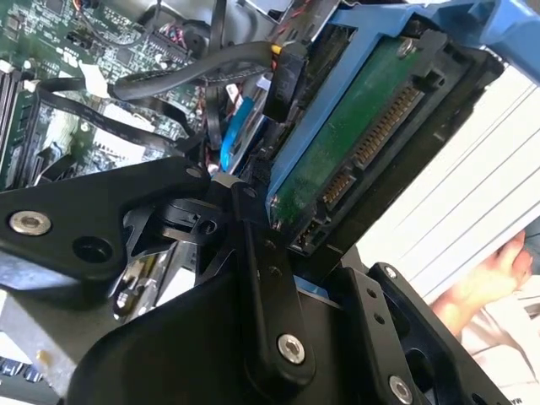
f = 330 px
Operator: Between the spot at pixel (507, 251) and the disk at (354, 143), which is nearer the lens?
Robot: That would be the disk at (354, 143).
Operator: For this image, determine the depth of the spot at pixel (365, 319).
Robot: It's roughly 8.3 cm from the lens.
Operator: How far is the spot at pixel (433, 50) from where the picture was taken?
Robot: Approximately 7.7 cm.
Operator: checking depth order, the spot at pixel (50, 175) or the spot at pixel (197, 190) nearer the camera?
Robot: That would be the spot at pixel (197, 190).
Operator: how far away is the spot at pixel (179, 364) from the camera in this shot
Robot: Roughly 5.8 cm from the viewpoint.
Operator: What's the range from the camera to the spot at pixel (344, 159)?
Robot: 9.4 cm from the camera.
